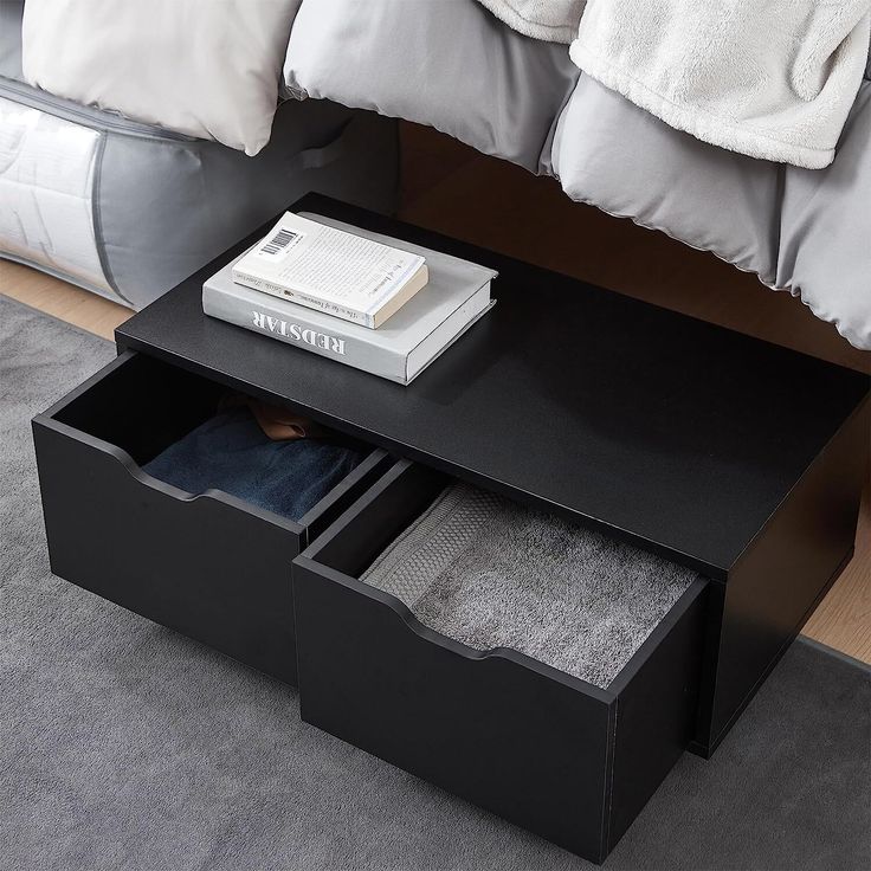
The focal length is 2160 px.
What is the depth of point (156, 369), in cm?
229.3
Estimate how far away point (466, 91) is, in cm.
221.6
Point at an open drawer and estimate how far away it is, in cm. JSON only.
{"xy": [485, 695], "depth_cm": 194.2}
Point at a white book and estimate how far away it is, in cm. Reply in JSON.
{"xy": [359, 341], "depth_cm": 218.1}
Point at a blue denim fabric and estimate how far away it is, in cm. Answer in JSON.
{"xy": [255, 465], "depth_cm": 228.7}
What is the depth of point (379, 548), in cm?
212.2
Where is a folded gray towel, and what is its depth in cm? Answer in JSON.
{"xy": [529, 584], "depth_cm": 211.1}
